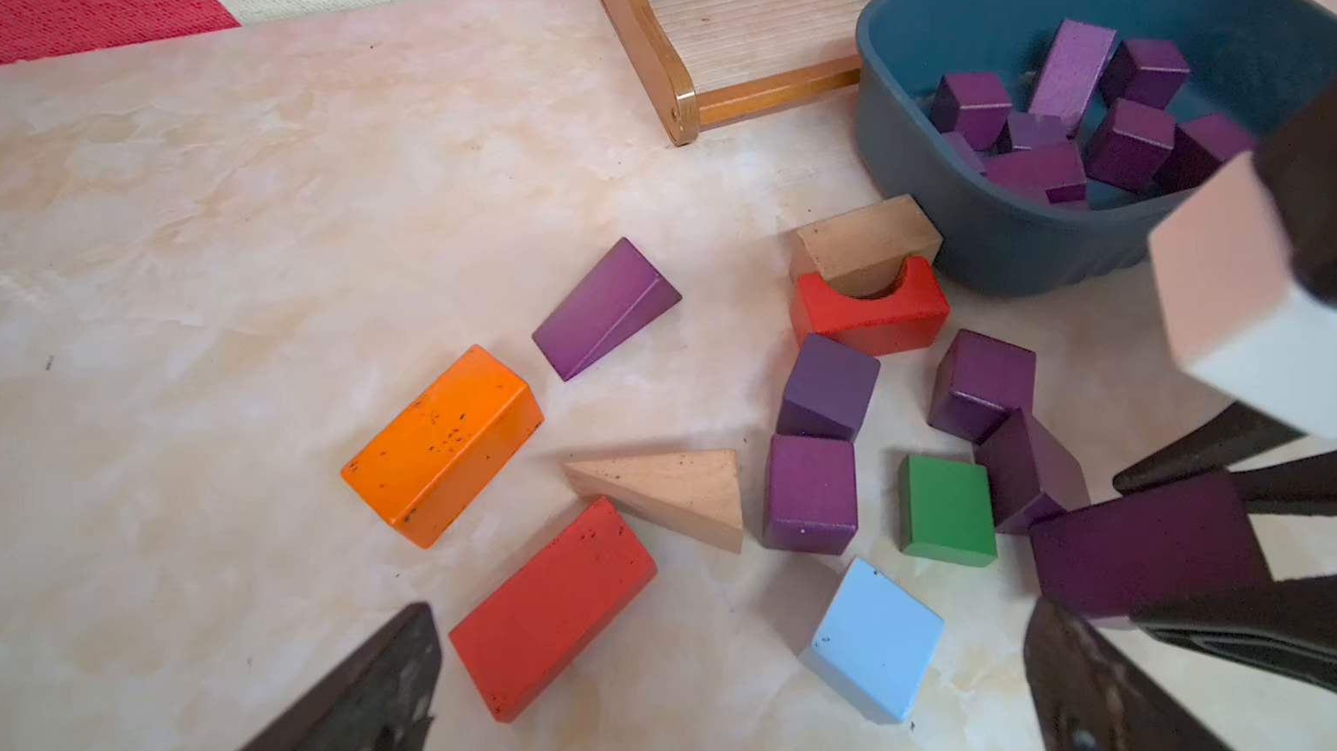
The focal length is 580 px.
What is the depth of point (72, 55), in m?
0.366
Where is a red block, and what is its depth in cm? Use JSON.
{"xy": [554, 605], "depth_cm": 18.4}
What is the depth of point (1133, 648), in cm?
19.4
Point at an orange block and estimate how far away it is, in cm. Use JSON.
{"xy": [445, 447], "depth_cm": 19.8}
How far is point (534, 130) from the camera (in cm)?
33.5
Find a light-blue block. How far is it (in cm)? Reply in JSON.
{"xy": [876, 641], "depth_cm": 16.7}
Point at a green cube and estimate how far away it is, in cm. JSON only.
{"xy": [945, 487], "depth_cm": 20.8}
